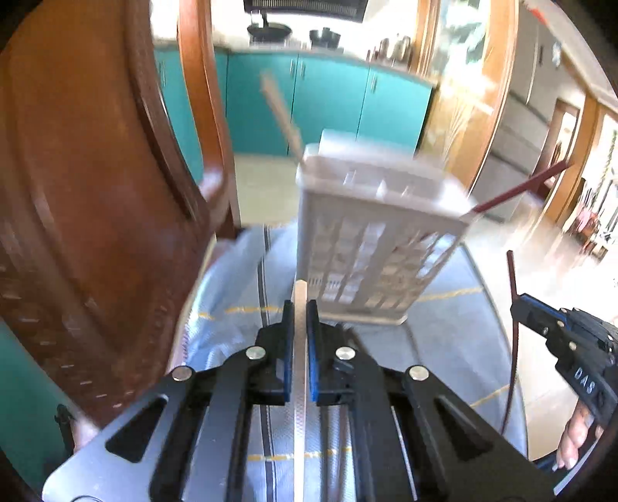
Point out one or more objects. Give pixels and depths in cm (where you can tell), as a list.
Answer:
- white lattice utensil basket (371, 239): 17.0 cm
- dark red chopstick (522, 189)
- blue cloth (240, 309): 23.2 cm
- pale chopstick (299, 371)

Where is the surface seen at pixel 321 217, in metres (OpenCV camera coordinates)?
(0.016, -0.021, 0.160)

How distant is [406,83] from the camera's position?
104.1 cm

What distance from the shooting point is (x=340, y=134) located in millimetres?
1313

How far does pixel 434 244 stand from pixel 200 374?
6.79 inches

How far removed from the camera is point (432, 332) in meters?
0.230

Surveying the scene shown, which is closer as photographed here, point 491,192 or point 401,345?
point 401,345

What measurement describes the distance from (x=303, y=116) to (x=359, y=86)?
15.24 inches

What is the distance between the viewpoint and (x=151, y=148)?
12.6 centimetres

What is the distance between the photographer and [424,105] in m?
1.106

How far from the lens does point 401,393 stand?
0.200ft

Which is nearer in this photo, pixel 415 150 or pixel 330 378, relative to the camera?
pixel 330 378

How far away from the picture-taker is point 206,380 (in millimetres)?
67

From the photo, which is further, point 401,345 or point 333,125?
point 333,125

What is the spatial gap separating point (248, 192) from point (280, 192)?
165mm

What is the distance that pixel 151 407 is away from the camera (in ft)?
0.162

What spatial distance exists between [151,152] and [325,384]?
0.162 meters

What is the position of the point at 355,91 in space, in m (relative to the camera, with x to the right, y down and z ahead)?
(0.324, -0.909, 1.130)
